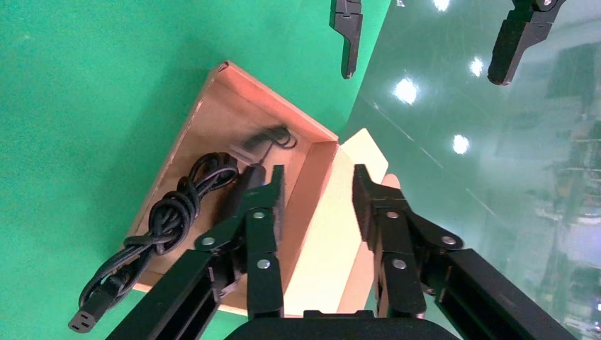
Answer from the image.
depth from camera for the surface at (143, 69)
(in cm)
31 cm

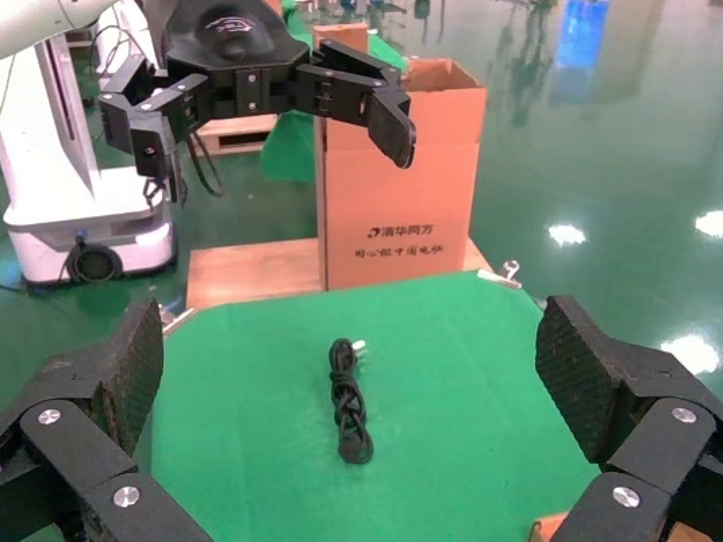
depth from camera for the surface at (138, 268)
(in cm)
212 cm

